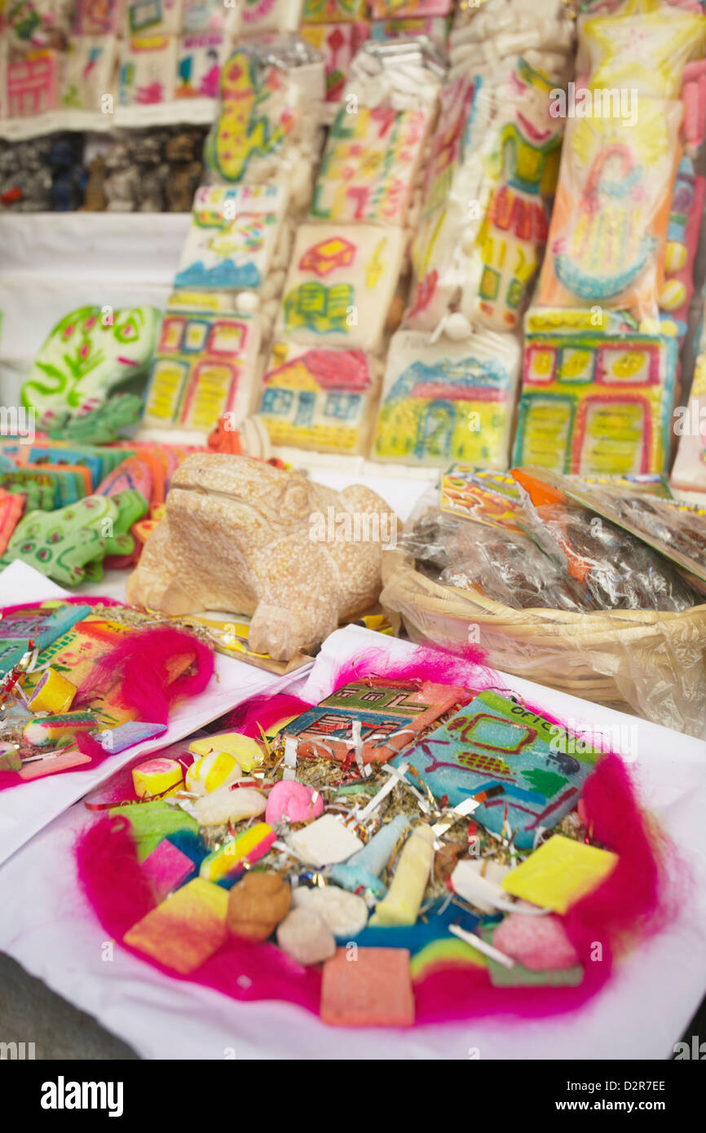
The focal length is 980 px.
Query: Estimate the physical length of the candy arrangement on cloth @ (381, 854) from the picture. I need it in meters. Leave out the unit.
Result: 0.303
Query: Give an estimate of the overall length of the yellow candy square @ (560, 874). I need it in meters. Leave out the unit.
Result: 0.057
Query: Tell me the distance between the camera and the yellow candy square @ (560, 874). I need it in meters. Leave out the unit.
Result: 0.477
